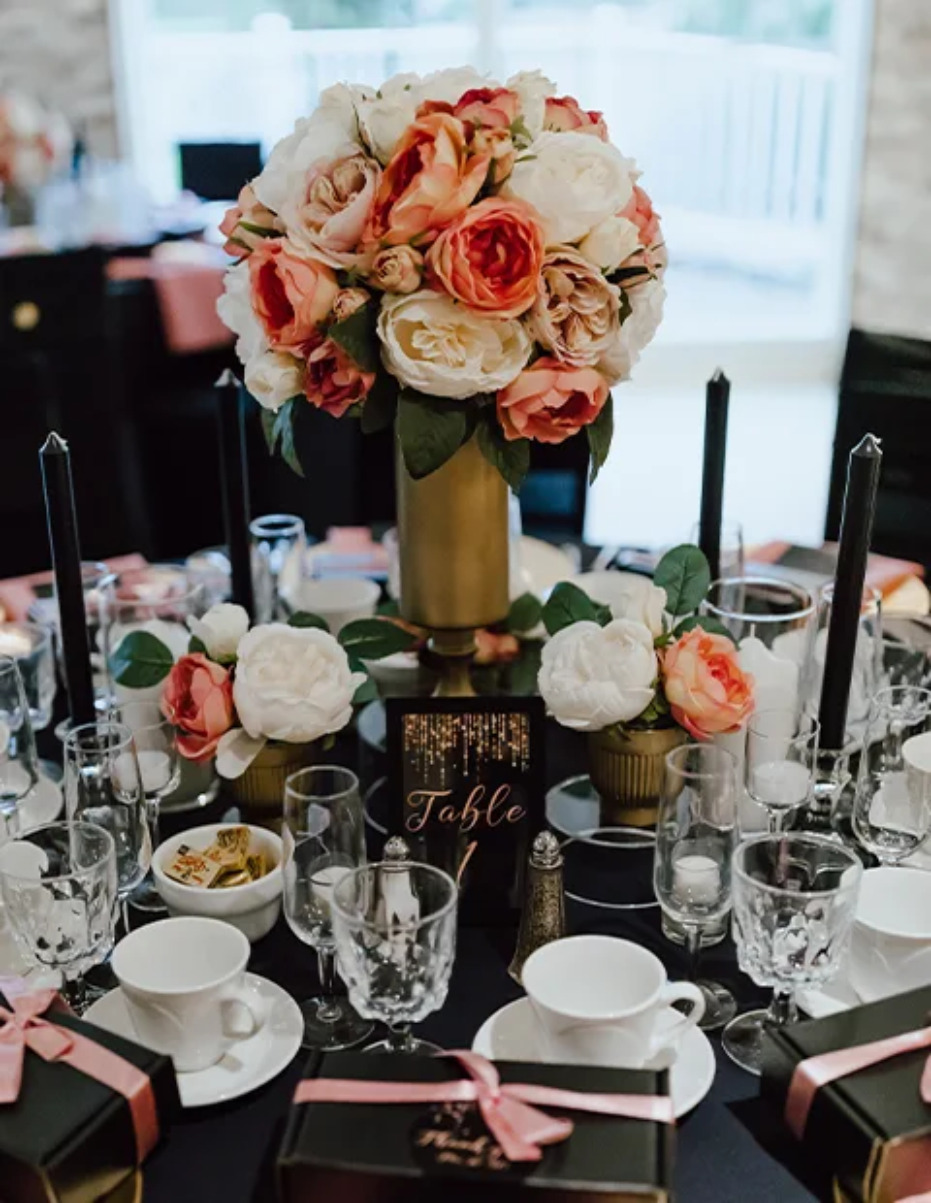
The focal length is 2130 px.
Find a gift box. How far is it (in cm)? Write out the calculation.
Position in the image: (464, 1136)
Endpoints: (286, 1136), (670, 1139)
Size in the image = √((670 − 286)² + (1139 − 1136)²) = 384 px
Physical size ≈ 23.0 cm
Distance = focal length × physical size ÷ size in the image = 2130 × 23.0 ÷ 384 = 127.6 cm
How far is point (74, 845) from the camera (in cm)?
149.7
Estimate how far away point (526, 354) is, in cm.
153.3
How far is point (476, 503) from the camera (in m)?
1.66
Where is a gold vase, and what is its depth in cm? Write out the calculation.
Position in the image: (454, 553)
Endpoints: (454, 691), (460, 447)
Size in the image = √((460 − 454)² + (691 − 447)²) = 244 px
Physical size ≈ 19.3 cm
Distance = focal length × physical size ÷ size in the image = 2130 × 19.3 ÷ 244 = 168.5 cm
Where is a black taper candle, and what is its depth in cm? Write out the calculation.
Position in the image: (850, 586)
Endpoints: (831, 749), (869, 435)
Size in the image = √((869 − 831)² + (749 − 435)²) = 316 px
Physical size ≈ 24.0 cm
Distance = focal length × physical size ÷ size in the image = 2130 × 24.0 ÷ 316 = 161.8 cm
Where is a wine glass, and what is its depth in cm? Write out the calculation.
Position in the image: (315, 881)
Endpoints: (319, 765), (328, 1050)
Size in the image = √((328 − 319)² + (1050 − 765)²) = 285 px
Physical size ≈ 20.1 cm
Distance = focal length × physical size ÷ size in the image = 2130 × 20.1 ÷ 285 = 150.2 cm
